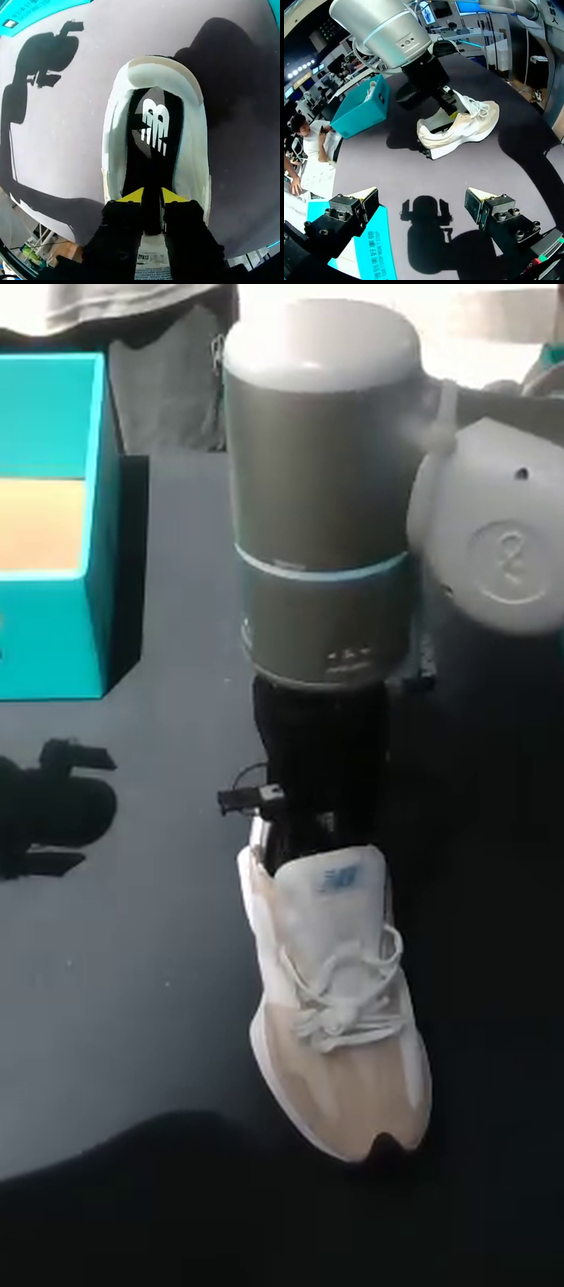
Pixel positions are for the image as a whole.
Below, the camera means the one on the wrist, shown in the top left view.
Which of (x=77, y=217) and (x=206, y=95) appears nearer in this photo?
(x=206, y=95)

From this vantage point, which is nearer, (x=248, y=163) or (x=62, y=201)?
(x=248, y=163)

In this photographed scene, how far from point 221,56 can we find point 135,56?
5.08 inches

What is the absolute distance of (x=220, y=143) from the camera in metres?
0.17

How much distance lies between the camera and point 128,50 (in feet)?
0.52

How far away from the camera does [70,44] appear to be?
16.3 cm

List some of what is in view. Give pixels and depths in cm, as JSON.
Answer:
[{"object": "insole", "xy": [153, 127], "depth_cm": 16.5}]

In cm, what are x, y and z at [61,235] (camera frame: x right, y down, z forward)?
(-28.4, 32.3, 30.6)

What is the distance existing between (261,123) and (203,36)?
0.17 m

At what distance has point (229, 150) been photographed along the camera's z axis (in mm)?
172

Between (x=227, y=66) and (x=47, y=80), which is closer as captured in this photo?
(x=227, y=66)

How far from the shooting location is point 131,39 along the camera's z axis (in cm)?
15.3

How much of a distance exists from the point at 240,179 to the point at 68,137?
1.021 ft

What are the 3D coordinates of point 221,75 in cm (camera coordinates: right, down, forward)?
(11.6, -9.4, 14.8)

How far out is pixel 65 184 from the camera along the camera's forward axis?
0.759 feet

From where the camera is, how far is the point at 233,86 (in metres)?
0.15

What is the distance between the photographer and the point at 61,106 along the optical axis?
19.2cm

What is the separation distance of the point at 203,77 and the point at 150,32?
10.2cm
